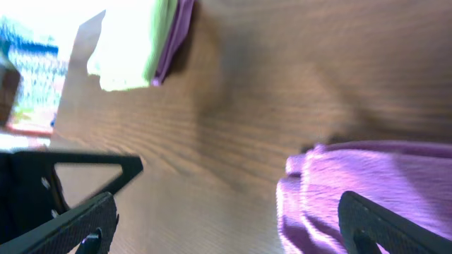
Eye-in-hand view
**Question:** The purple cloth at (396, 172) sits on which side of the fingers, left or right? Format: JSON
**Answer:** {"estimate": "right"}

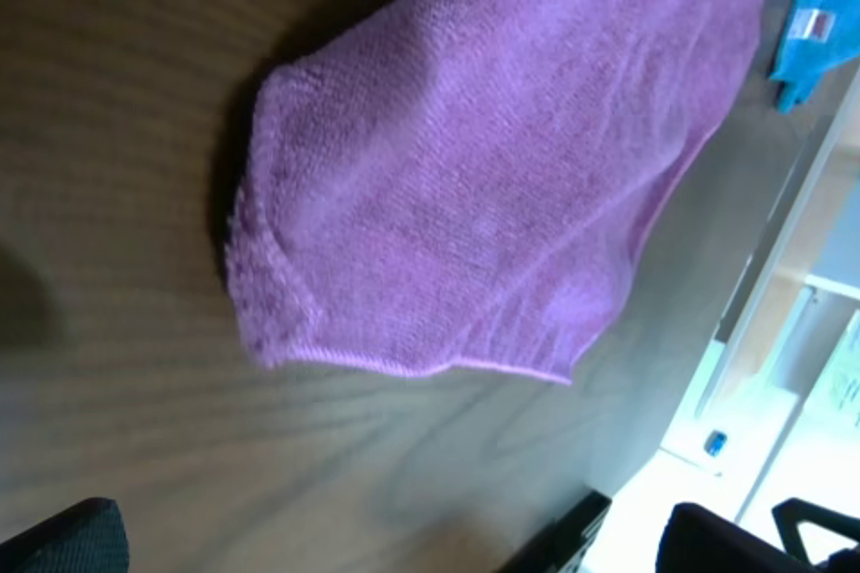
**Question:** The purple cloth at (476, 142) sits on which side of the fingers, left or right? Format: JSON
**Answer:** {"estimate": "right"}

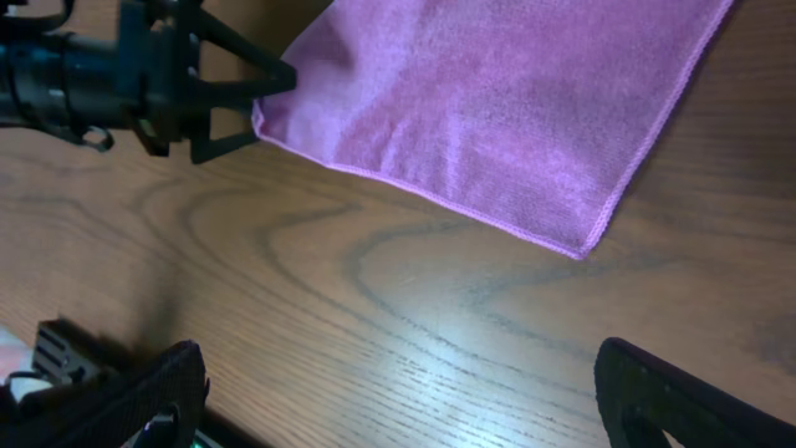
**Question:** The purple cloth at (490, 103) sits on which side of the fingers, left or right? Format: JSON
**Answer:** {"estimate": "right"}

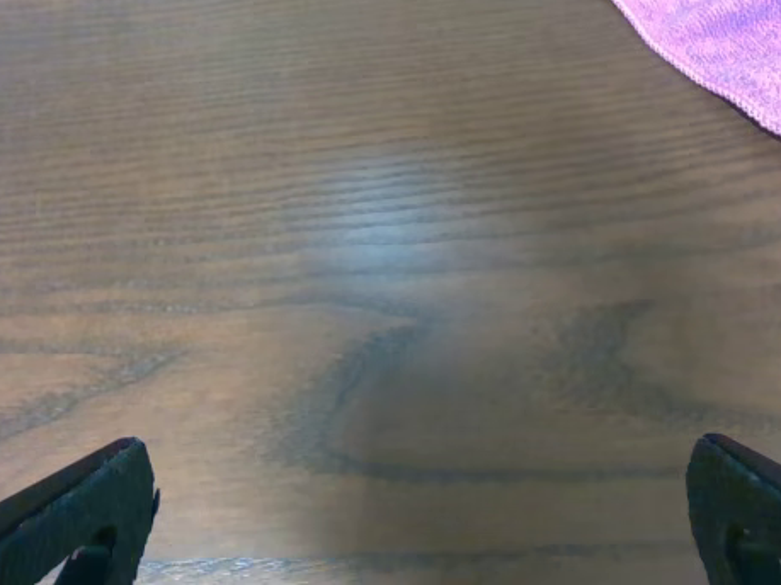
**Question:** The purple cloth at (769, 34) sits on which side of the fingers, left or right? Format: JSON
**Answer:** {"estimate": "right"}

